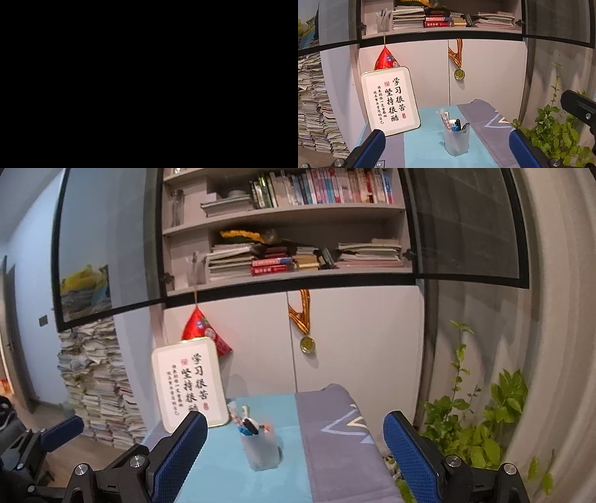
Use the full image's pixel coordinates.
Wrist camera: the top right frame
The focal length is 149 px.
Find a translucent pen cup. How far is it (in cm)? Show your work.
Location: (457, 139)
Edge pixels: (444, 141), (469, 140)
Span in the image = sqrt((469 - 444)**2 + (141 - 140)**2) = 25 px
Real span ~ 7.0 cm
Distance from the camera = focal length * real span / span in the image = 149 * 7.0 / 25 = 41.7 cm
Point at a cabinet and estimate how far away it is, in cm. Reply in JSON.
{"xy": [487, 75], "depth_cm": 88.4}
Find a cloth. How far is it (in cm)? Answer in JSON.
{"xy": [497, 124], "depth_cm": 55.0}
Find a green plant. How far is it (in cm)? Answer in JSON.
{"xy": [555, 136], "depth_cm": 58.9}
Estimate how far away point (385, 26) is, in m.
0.739
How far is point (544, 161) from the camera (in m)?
0.066
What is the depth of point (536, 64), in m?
0.900
